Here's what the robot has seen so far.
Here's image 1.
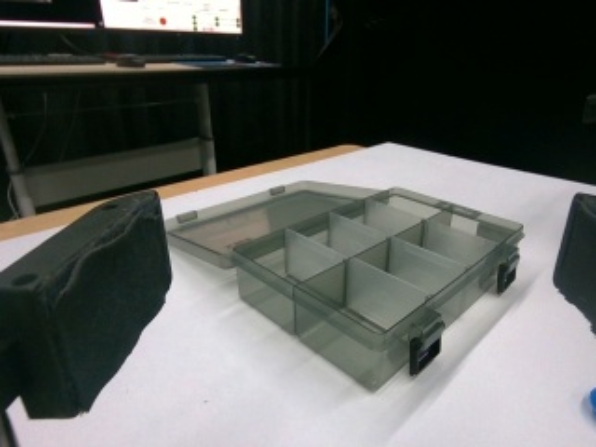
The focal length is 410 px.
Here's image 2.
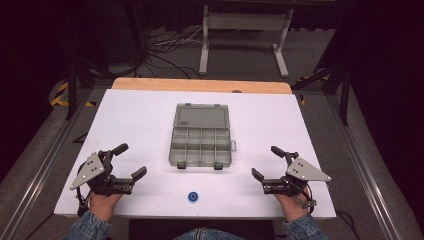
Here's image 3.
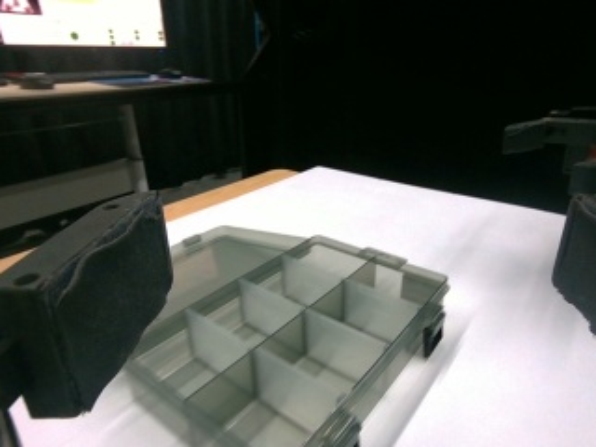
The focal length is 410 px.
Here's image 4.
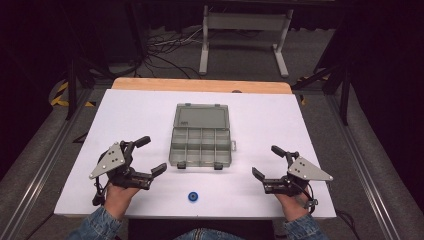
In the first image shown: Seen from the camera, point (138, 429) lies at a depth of 202 millimetres.
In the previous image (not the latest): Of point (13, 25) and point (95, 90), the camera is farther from point (13, 25).
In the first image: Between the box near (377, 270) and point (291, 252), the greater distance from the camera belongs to point (291, 252).
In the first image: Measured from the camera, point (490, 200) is 489 millimetres away.
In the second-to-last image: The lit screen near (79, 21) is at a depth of 1512 millimetres.
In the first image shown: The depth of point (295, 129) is 2814 millimetres.
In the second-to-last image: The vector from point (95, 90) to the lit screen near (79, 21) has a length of 521 millimetres.
